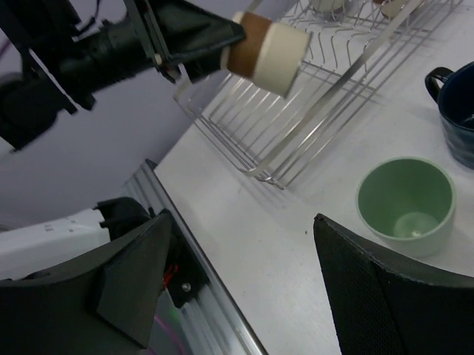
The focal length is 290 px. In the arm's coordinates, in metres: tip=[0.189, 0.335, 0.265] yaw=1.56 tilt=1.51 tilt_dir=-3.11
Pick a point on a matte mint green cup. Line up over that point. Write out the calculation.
Matte mint green cup: pixel (407, 195)
Where the gripper would land: (374, 305)
Gap right in the image ≈ 0.070 m
Gap up in the image ≈ 0.095 m
Image right, in the arm's axes = (cos(yaw), sin(yaw)) = (cos(1.56), sin(1.56)) = (0.011, 1.000)
Image up, in the arm's axes = (-sin(yaw), cos(yaw)) = (-1.000, 0.011)
Move = gap right × image right + gap up × image up = 0.070 × (0.011, 1.000) + 0.095 × (-1.000, 0.011) = (-0.094, 0.071) m
Target = tip + move = (0.189, 0.335) + (-0.094, 0.071) = (0.095, 0.406) m
Distance to move = √((-0.094)² + 0.071²) = 0.118 m
Already lined up (within 0.02 m)? 0.118 ≥ 0.02, so no
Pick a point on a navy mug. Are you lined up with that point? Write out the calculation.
Navy mug: pixel (453, 97)
Where the gripper would land: (374, 305)
Gap right in the image ≈ 0.144 m
Gap up in the image ≈ 0.176 m
Image right, in the arm's axes = (cos(yaw), sin(yaw)) = (cos(1.56), sin(1.56)) = (0.011, 1.000)
Image up, in the arm's axes = (-sin(yaw), cos(yaw)) = (-1.000, 0.011)
Move = gap right × image right + gap up × image up = 0.144 × (0.011, 1.000) + 0.176 × (-1.000, 0.011) = (-0.174, 0.146) m
Target = tip + move = (0.189, 0.335) + (-0.174, 0.146) = (0.015, 0.481) m
Distance to move = √((-0.174)² + 0.146²) = 0.227 m
Lined up (within 0.02 m)? 0.227 ≥ 0.02, so no
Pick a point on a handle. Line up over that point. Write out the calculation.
Handle: pixel (440, 74)
Where the gripper would land: (374, 305)
Gap right in the image ≈ 0.143 m
Gap up in the image ≈ 0.203 m
Image right, in the arm's axes = (cos(yaw), sin(yaw)) = (cos(1.56), sin(1.56)) = (0.011, 1.000)
Image up, in the arm's axes = (-sin(yaw), cos(yaw)) = (-1.000, 0.011)
Move = gap right × image right + gap up × image up = 0.143 × (0.011, 1.000) + 0.203 × (-1.000, 0.011) = (-0.201, 0.145) m
Target = tip + move = (0.189, 0.335) + (-0.201, 0.145) = (-0.012, 0.480) m
Distance to move = √((-0.201)² + 0.145²) = 0.248 m
Already lined up (within 0.02 m)? 0.248 ≥ 0.02, so no
